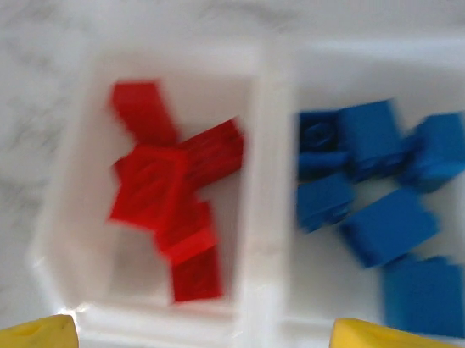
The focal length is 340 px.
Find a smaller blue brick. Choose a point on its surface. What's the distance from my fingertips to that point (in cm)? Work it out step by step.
Where the fingertips would meet: pixel (203, 334), depth: about 9.3 cm
Smaller blue brick: pixel (323, 199), depth: about 20.0 cm
Forward = object depth - fingertip depth = 20.0 - 9.3 = 10.7 cm
Right of the fingertips: about 7.3 cm
Down from the fingertips: about -4.0 cm
Total distance = sqrt(forward^2 + right^2 + down^2) = sqrt(10.7^2 + 7.3^2 + (-4.0)^2) = 13.6 cm
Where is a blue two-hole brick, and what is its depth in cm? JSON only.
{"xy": [438, 156], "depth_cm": 18.2}
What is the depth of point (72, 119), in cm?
19.9
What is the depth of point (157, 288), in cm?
23.4
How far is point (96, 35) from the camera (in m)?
0.32
